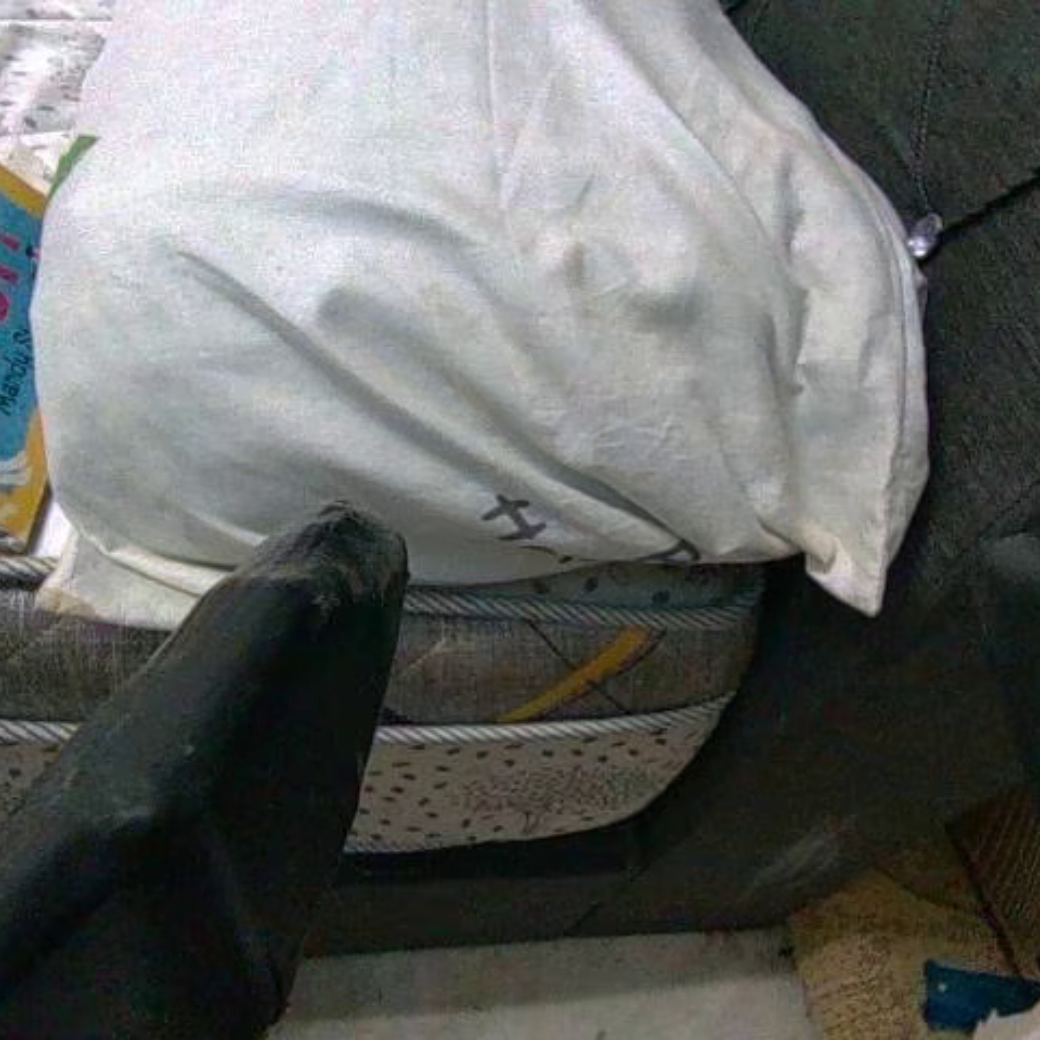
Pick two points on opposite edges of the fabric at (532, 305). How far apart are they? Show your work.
True span ≈ 29.5 cm
Endpoints: (33, 316), (915, 297)
Span in pixels = √((915 - 33)² + (316 - 297)²) = 882 px
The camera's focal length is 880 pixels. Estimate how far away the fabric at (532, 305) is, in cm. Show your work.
Distance from the camera = focal length · true span / span in pixels = 880 · 29.5 / 882 = 29.4 cm
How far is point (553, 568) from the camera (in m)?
0.33
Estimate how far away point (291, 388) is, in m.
0.27
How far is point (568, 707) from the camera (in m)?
0.40
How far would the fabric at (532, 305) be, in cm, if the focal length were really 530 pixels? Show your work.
Distance from the camera = focal length · true span / span in pixels = 530 · 29.5 / 882 = 17.7 cm
